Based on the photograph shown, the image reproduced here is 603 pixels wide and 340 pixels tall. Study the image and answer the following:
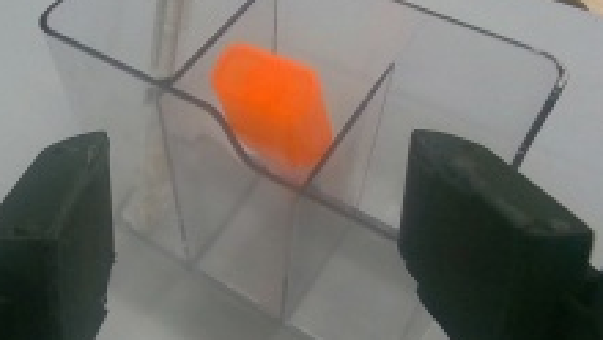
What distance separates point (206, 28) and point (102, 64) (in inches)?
2.19

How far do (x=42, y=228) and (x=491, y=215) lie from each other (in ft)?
0.190

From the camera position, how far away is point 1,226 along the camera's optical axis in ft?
0.227

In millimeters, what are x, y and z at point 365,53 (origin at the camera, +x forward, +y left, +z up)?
(187, -19, 35)

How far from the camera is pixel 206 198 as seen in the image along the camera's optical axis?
0.578 ft

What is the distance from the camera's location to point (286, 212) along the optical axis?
0.518 ft

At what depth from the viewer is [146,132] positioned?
0.166 metres

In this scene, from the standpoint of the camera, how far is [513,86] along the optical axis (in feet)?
0.557

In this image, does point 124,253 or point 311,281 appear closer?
point 311,281

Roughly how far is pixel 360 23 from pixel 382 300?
80 mm

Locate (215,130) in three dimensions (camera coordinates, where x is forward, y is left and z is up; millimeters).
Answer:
(145, 22, 10)

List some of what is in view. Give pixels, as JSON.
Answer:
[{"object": "clear plastic organizer", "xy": [486, 58]}, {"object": "orange block", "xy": [269, 105]}]

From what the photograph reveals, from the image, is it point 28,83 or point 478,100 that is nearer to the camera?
point 478,100

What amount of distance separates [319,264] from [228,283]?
2.40 inches

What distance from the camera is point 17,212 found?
0.236 ft

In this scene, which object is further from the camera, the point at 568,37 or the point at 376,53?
the point at 568,37

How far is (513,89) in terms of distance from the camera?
0.559ft

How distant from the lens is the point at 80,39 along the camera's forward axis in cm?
17.3
